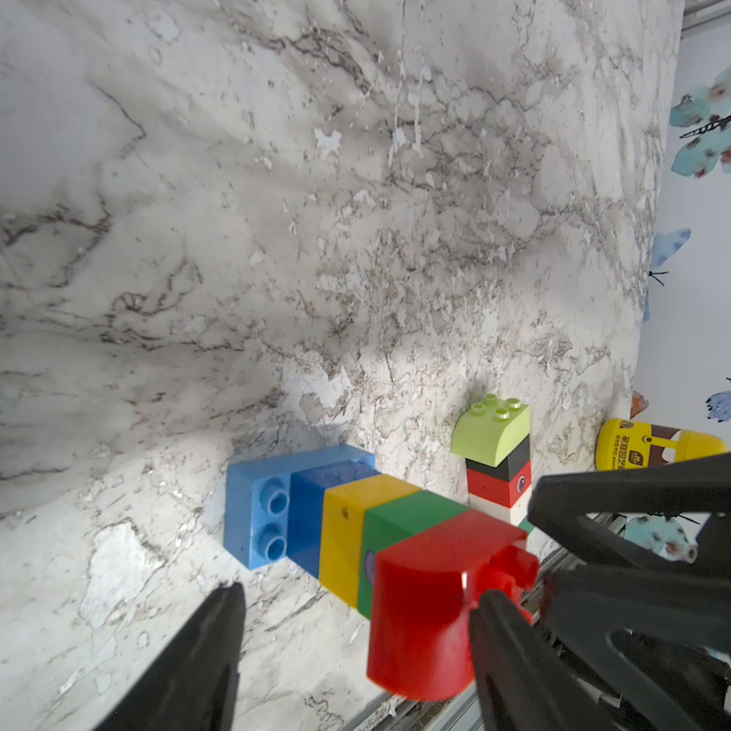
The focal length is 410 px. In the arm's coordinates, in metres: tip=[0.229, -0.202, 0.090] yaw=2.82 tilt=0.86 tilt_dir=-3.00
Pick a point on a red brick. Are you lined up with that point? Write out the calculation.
Red brick: pixel (423, 607)
Going straight down, the gripper lands at: (195, 500)
Gap right in the picture ≈ 0.012 m
Gap up in the picture ≈ -0.001 m
Picture right, in the arm's axes = (cos(yaw), sin(yaw)) = (cos(2.82), sin(2.82)) = (-0.949, 0.316)
Picture up, in the arm's axes = (-sin(yaw), cos(yaw)) = (-0.316, -0.949)
Move = gap right × picture right + gap up × picture up = 0.012 × (-0.949, 0.316) + (-0.001) × (-0.316, -0.949) = (-0.011, 0.005) m
New position = tip + move = (0.229, -0.202) + (-0.011, 0.005) = (0.218, -0.197) m
Length of the move = √((-0.011)² + 0.005²) = 0.012 m
Lined up (within 0.02 m)? 0.012 < 0.02, so yes
